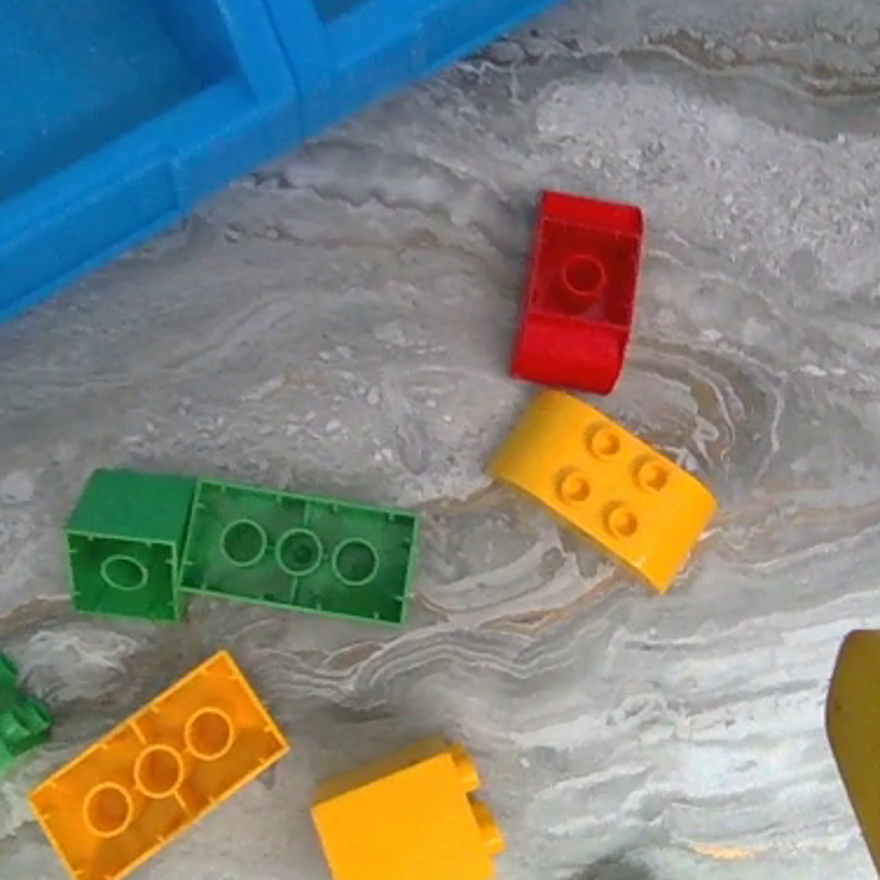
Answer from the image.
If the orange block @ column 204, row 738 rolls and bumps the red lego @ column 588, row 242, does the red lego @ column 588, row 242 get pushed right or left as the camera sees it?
right

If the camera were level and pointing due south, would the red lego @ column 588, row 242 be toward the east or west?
west

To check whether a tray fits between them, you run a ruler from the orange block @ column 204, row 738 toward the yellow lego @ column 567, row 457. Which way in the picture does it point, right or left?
right

